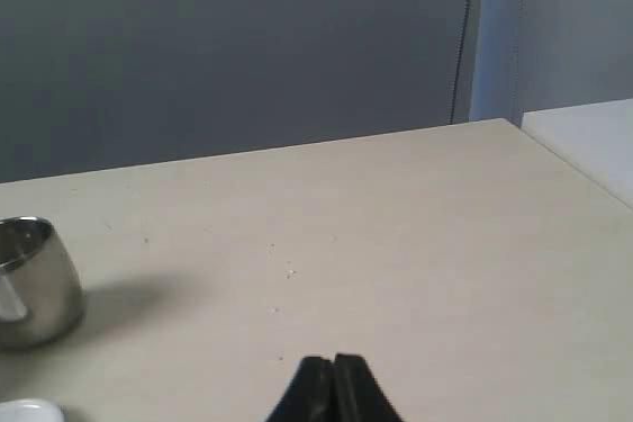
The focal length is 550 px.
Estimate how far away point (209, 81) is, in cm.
83.4
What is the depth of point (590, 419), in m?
0.315
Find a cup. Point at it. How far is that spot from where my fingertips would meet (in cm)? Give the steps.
Where the fingertips would meet: pixel (334, 394), depth ≈ 12.0 cm
Cup: pixel (23, 281), depth ≈ 36.7 cm
Forward = object depth - fingertip depth = 36.7 - 12.0 = 24.7 cm
Right of the fingertips ≈ -20.6 cm
Down from the fingertips ≈ -0.9 cm
Total distance = √(forward² + right² + down²) = √(24.7² + (-20.6)² + (-0.9)²) = 32.2 cm
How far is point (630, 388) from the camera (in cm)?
33.2
